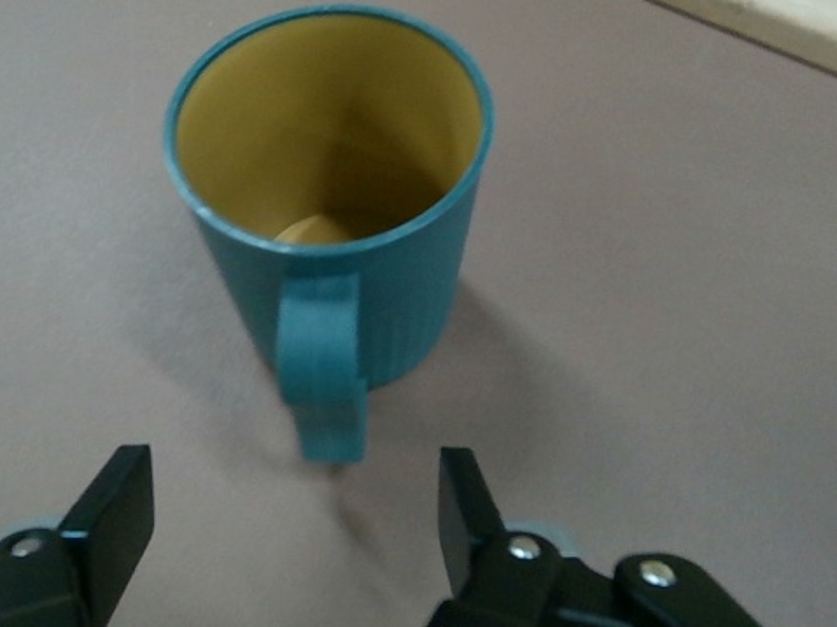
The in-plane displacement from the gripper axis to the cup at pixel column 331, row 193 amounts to 0.3 in to the right and 2.9 in up.
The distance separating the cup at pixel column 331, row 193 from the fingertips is 4.9 in.
